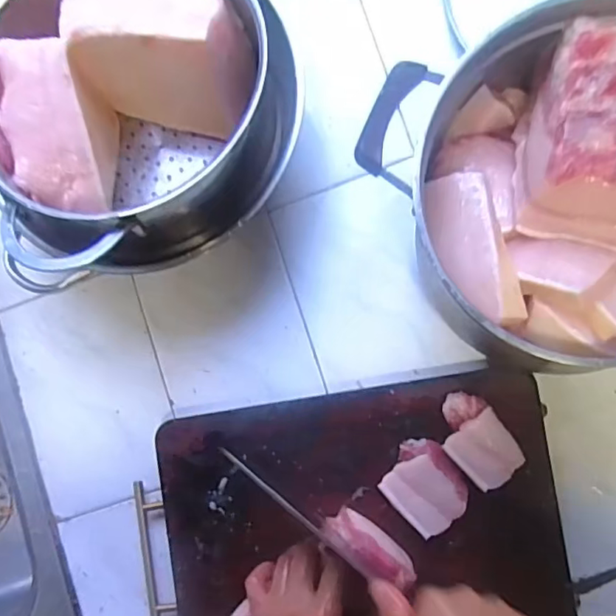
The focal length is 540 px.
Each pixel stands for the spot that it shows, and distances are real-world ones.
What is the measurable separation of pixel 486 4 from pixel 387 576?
544 millimetres

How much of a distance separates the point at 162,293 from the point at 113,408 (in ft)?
0.403

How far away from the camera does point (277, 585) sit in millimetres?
385

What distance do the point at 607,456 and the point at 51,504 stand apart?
530 mm

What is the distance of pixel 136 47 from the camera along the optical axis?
512mm

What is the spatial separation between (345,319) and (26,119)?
31.5 cm

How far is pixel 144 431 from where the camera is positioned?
521 mm

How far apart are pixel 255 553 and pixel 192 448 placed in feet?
0.369

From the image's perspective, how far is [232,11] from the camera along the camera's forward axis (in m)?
0.519

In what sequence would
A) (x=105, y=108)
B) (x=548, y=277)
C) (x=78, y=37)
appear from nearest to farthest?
1. (x=548, y=277)
2. (x=78, y=37)
3. (x=105, y=108)

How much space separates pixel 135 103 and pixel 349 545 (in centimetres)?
43.8

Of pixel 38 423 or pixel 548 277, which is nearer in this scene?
pixel 548 277

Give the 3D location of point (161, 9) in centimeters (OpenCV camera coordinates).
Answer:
(-11.7, -22.9, 49.6)

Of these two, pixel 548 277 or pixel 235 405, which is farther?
pixel 235 405

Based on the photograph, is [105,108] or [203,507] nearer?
[203,507]

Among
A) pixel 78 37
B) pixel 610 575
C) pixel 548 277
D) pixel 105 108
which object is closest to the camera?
pixel 548 277

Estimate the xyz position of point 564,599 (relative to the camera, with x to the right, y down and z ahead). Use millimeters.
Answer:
(215, 245, 411)

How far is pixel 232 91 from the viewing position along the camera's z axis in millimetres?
535

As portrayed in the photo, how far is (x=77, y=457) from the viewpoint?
0.525m

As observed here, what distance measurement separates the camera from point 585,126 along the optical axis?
377mm

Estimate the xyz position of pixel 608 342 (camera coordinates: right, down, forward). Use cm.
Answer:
(20.8, 2.8, 37.4)

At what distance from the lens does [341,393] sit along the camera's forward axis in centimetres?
48.2

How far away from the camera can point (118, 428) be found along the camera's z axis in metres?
0.526
